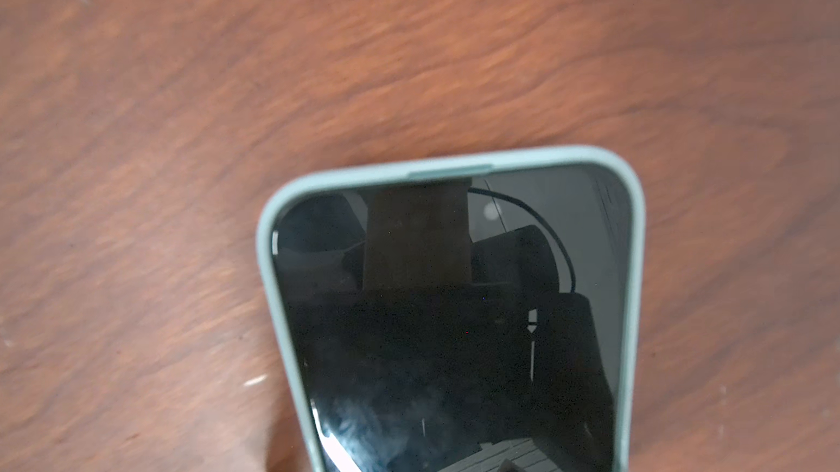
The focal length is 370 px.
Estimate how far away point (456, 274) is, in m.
0.08
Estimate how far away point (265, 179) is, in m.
0.07
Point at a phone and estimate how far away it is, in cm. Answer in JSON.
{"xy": [452, 275], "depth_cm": 8.0}
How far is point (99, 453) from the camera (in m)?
0.09
